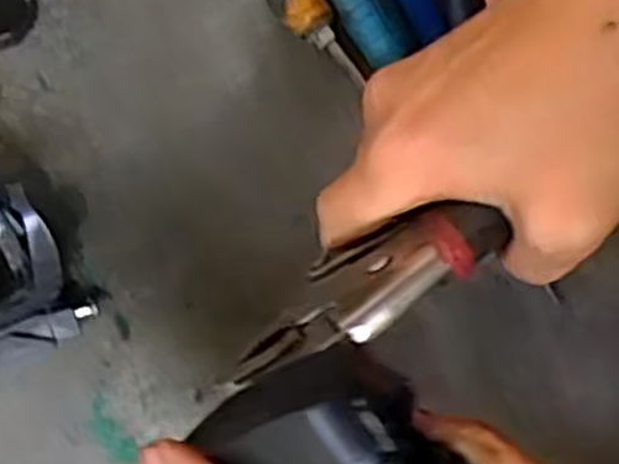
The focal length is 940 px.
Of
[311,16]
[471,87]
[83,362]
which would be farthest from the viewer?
[311,16]

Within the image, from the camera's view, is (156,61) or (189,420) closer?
(189,420)

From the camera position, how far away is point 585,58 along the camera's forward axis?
0.934 ft

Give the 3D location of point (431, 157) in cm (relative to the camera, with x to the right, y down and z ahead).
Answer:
(3.7, -2.3, 29.5)

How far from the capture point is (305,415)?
0.229 meters

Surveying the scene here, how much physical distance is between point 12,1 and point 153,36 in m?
0.073

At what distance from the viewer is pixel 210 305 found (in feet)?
1.459

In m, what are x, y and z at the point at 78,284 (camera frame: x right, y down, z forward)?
(-0.107, 0.024, 0.429)

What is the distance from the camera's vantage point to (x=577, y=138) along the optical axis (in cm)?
28.8

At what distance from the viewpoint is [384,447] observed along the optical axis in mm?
228

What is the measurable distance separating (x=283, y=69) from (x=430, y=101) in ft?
0.613

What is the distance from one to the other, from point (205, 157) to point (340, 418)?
25.9 cm

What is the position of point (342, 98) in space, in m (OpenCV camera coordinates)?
(0.016, -0.067, 0.476)

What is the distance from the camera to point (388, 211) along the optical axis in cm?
31.1

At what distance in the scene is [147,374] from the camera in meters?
0.426

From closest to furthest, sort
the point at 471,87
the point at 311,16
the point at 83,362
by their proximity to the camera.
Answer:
the point at 471,87
the point at 83,362
the point at 311,16

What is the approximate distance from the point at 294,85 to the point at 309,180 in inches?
1.91

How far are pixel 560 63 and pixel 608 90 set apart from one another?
0.052 feet

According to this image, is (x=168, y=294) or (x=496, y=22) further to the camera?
(x=168, y=294)

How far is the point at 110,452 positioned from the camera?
0.414 metres

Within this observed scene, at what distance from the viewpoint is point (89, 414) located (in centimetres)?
41.7

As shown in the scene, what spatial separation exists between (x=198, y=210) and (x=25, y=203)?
120 millimetres

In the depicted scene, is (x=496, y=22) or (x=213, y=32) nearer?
(x=496, y=22)
